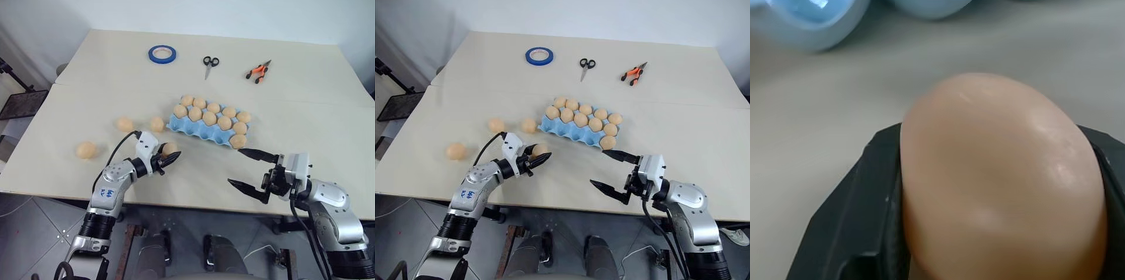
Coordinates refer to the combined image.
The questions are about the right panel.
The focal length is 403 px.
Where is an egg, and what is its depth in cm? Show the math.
Position in the image: (1004, 190)
Opposite edges: (904, 202), (1102, 190)
Size in pixels = sqrt((1102 - 904)^2 + (202 - 190)^2) = 198 px
True size ≈ 3.4 cm
Depth = focal length * true size / size in pixels = 403 * 3.4 / 198 = 6.9 cm
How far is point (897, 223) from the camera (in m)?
0.067
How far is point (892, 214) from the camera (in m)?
0.064
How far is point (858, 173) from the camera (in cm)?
6.9
